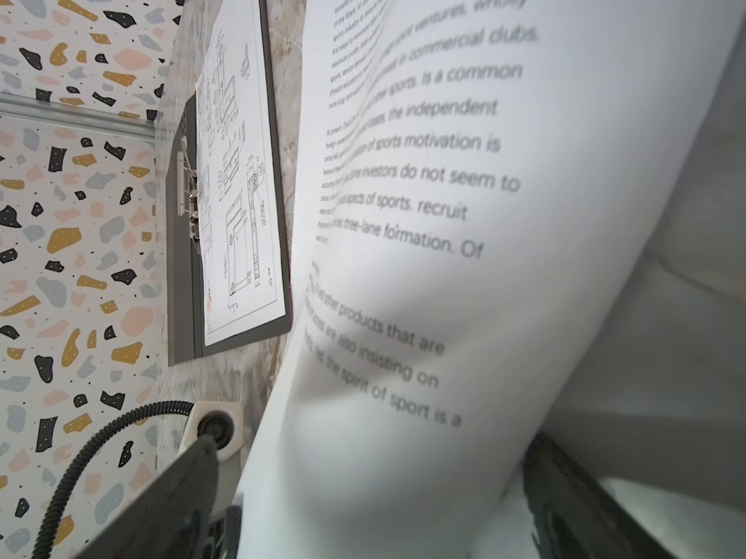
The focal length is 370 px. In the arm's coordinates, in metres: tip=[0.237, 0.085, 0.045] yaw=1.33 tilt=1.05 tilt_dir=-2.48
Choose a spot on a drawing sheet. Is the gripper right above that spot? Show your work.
Drawing sheet: at (244, 301)
Going straight down, the gripper lands at: (459, 422)
Gap right in the picture ≈ -0.208 m
Gap up in the picture ≈ 0.028 m
Picture right, in the arm's axes = (cos(yaw), sin(yaw)) = (cos(1.33), sin(1.33)) = (0.238, 0.971)
Picture up, in the arm's axes = (-sin(yaw), cos(yaw)) = (-0.971, 0.238)
Move = gap right × picture right + gap up × picture up = -0.208 × (0.238, 0.971) + 0.028 × (-0.971, 0.238) = (-0.077, -0.195) m
New position = tip + move = (0.237, 0.085) + (-0.077, -0.195) = (0.160, -0.110) m
Distance to move = √((-0.077)² + (-0.195)²) = 0.210 m
Lined up (within 0.02 m)? 0.210 ≥ 0.02, so no
